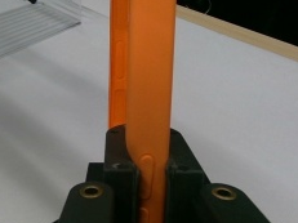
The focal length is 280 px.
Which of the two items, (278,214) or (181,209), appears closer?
(181,209)

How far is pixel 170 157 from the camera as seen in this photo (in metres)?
0.081

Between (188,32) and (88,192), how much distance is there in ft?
1.180

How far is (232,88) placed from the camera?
309 mm

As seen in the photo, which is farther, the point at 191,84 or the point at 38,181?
the point at 191,84

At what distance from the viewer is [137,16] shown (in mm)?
72

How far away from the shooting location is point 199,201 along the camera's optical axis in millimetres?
71

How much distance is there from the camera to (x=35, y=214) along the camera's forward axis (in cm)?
17.1

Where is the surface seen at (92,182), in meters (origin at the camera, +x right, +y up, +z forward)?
(-0.015, -0.018, 0.071)

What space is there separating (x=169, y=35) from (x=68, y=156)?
0.162 meters

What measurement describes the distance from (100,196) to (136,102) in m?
0.026

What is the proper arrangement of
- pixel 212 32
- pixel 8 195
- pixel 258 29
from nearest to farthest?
pixel 8 195
pixel 212 32
pixel 258 29

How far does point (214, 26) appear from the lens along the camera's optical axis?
478 mm

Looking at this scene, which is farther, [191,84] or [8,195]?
[191,84]

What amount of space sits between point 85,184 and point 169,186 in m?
0.022

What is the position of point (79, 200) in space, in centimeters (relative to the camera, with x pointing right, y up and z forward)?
(-1.6, -2.1, 6.3)

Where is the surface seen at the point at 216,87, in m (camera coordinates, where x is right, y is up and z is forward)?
(0.069, 0.025, 0.308)

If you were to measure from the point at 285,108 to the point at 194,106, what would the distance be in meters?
0.092

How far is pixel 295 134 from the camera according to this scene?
267 mm

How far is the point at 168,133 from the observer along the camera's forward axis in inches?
3.07

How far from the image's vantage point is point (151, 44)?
0.073m

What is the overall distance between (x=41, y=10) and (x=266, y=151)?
338 mm

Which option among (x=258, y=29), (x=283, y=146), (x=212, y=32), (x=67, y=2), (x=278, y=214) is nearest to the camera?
(x=278, y=214)
